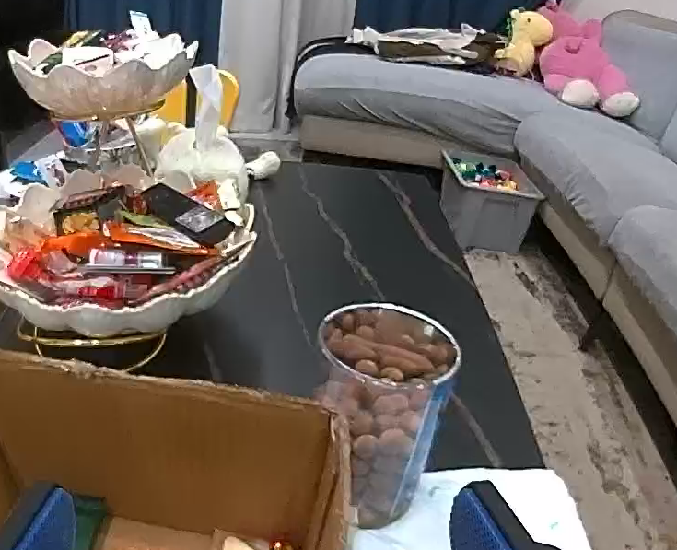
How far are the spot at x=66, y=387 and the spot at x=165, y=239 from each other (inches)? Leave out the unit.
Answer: 8.2
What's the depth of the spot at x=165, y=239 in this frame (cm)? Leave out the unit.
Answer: 48.1
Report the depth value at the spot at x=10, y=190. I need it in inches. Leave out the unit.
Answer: 26.4
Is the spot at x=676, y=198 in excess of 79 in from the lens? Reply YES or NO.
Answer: NO
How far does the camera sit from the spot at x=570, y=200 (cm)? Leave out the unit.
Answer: 140.4
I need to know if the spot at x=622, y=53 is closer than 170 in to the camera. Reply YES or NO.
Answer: YES
